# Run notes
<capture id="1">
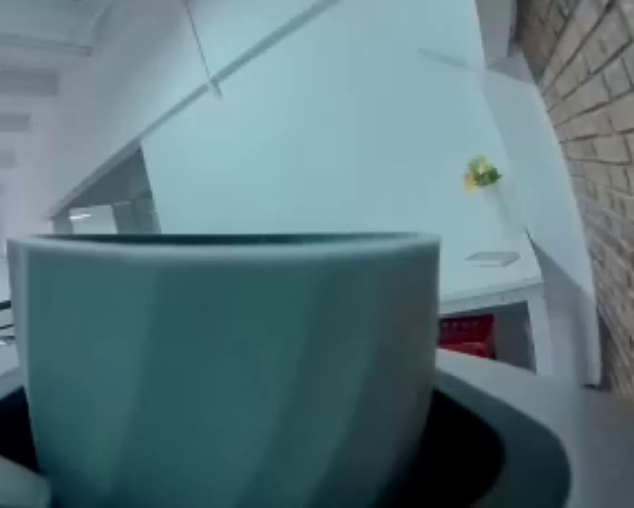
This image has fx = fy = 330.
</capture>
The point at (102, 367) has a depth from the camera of 6.0 cm.
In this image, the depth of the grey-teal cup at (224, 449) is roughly 6.8 cm.
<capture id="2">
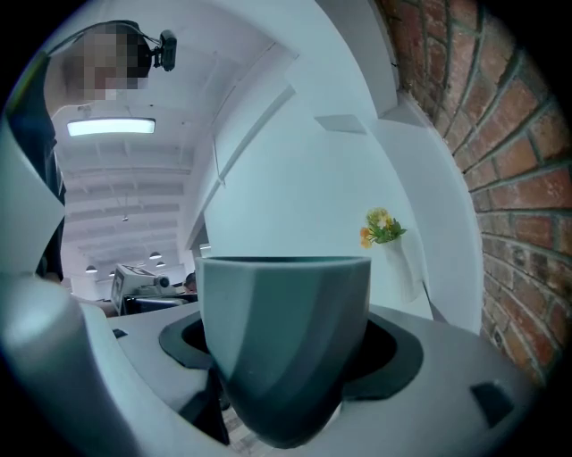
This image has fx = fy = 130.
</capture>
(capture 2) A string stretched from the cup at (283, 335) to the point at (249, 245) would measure 118.7 cm.
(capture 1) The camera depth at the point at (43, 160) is 348.7 cm.
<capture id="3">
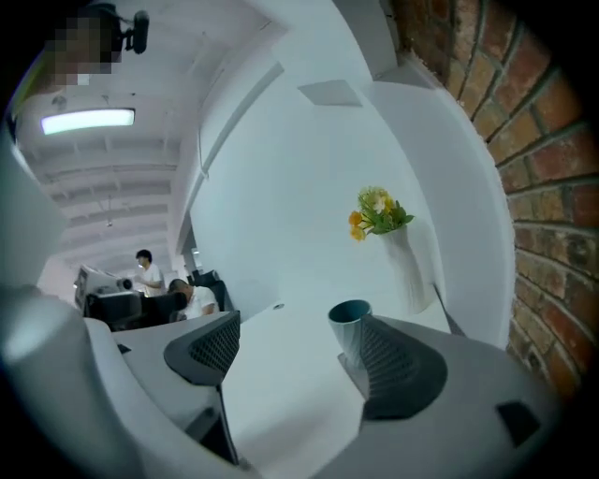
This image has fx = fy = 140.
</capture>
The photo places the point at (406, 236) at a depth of 30.1 cm.
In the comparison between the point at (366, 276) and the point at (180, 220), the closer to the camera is the point at (366, 276).
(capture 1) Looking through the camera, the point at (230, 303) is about 6.1 cm away.
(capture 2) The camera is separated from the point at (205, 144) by 183.7 cm.
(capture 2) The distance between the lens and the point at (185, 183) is 309.0 cm.
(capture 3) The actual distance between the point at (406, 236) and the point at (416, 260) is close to 8.6 cm.
